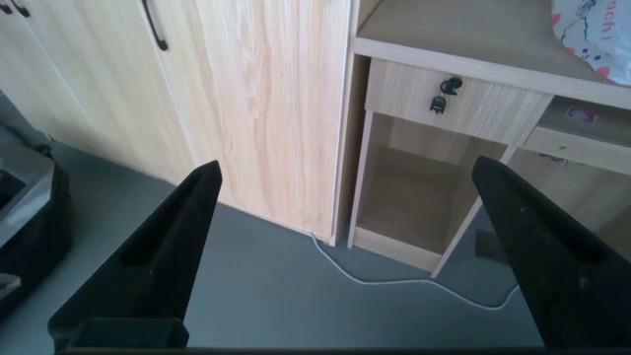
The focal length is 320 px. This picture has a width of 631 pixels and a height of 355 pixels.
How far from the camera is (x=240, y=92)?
0.66 meters

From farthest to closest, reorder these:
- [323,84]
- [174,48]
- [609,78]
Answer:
[174,48] → [323,84] → [609,78]

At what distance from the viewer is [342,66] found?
549 mm

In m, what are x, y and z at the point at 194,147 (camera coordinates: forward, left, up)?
(0.837, 0.314, 0.081)

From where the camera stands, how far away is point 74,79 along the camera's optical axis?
32.86 inches

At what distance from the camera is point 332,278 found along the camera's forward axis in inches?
35.85

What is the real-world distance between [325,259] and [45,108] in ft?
3.15

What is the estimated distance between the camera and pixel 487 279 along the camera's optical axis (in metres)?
0.93

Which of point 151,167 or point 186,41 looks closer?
point 186,41

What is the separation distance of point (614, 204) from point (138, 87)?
4.346 feet

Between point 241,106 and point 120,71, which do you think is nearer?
point 241,106

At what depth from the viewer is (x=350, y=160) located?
741 millimetres

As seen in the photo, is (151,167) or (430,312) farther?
(151,167)

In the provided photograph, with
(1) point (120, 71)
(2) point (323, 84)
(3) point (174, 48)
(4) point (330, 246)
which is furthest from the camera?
(4) point (330, 246)

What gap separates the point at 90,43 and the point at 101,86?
0.12m

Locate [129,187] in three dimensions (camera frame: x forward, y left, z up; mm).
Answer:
(1063, 612, -29)

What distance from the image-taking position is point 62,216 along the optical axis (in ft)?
2.86

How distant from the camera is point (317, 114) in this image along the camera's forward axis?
2.080 ft

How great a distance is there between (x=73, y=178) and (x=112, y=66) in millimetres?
536

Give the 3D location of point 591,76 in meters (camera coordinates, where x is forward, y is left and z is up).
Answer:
(0.451, -0.373, 0.139)

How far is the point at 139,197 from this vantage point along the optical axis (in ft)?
3.42

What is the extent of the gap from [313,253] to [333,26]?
63.8 cm

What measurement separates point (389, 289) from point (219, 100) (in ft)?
2.16
